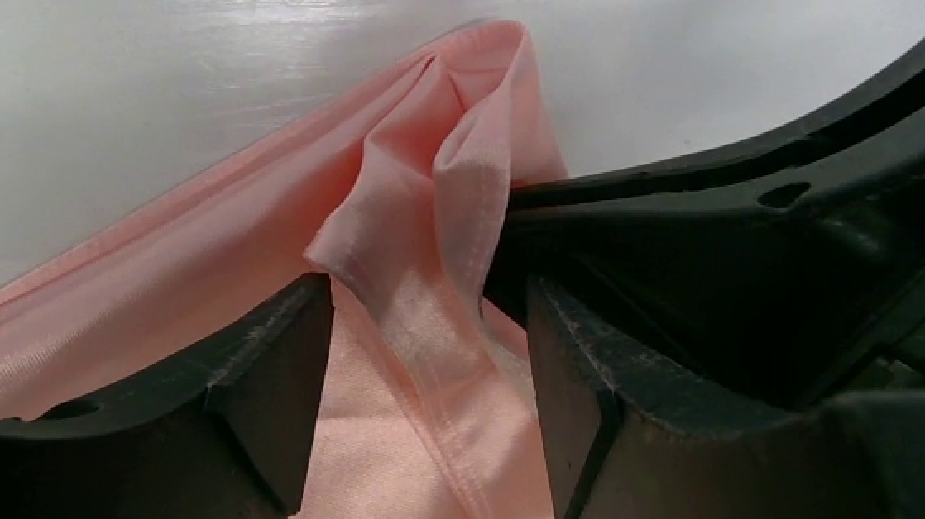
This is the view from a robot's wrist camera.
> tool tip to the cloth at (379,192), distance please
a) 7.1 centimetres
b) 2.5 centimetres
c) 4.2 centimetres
b
